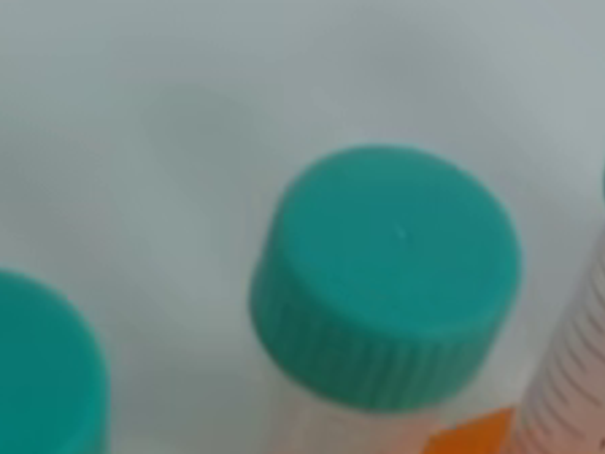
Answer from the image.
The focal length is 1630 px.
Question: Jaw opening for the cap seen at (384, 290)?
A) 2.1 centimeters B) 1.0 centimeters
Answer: A) 2.1 centimeters

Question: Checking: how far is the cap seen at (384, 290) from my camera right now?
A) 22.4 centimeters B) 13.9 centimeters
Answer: B) 13.9 centimeters

